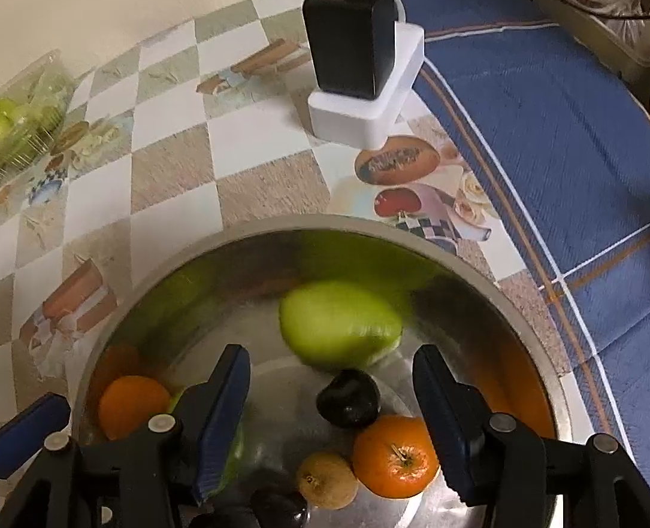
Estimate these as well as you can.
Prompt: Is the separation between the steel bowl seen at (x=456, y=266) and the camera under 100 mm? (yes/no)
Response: No

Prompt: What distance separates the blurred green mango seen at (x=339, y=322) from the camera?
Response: 148 mm

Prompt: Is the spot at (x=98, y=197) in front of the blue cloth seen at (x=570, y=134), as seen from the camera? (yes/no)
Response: No

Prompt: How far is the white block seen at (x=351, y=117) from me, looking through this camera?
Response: 200 mm

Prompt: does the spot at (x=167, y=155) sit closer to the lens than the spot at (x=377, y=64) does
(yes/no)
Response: No

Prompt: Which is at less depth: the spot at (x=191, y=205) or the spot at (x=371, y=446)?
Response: The spot at (x=371, y=446)

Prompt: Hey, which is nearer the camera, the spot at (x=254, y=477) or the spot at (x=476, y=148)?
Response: The spot at (x=254, y=477)

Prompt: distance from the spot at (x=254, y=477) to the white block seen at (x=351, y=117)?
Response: 200 mm

